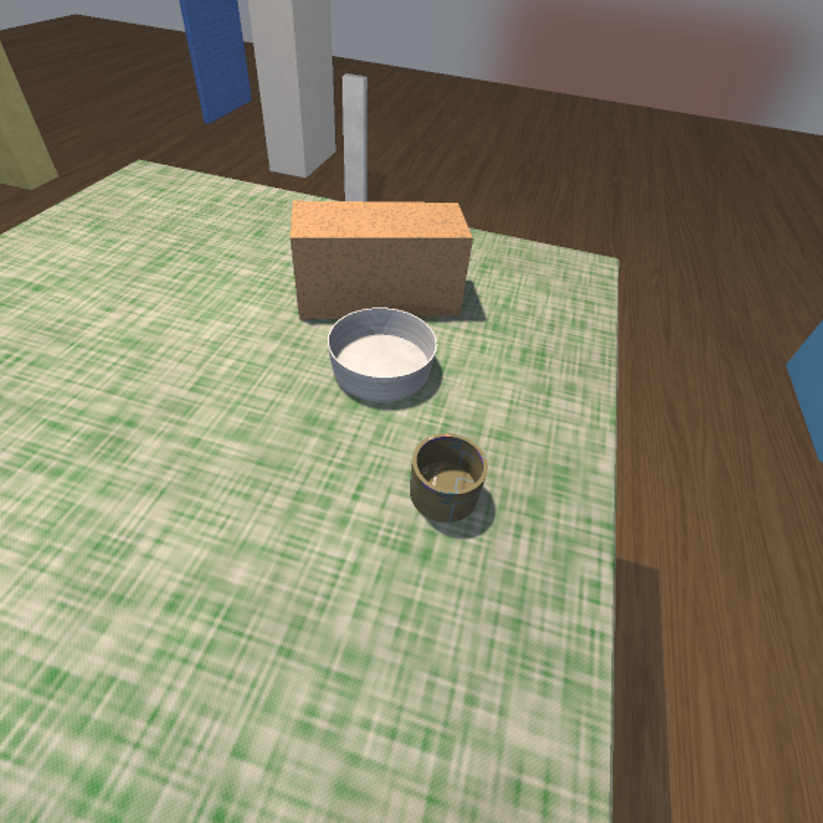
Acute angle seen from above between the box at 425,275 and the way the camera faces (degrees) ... 78
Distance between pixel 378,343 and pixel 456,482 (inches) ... 5.5
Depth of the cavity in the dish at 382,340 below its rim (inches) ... 0.9
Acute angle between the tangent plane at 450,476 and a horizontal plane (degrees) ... 0
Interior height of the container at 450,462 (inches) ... 1.0
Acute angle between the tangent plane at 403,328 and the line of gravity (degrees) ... 7
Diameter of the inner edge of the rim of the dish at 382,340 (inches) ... 2.9
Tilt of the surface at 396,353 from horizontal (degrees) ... 0
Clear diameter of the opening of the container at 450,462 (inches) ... 1.5
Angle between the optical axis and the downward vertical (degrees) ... 43
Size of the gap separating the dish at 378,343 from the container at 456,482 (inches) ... 2.2
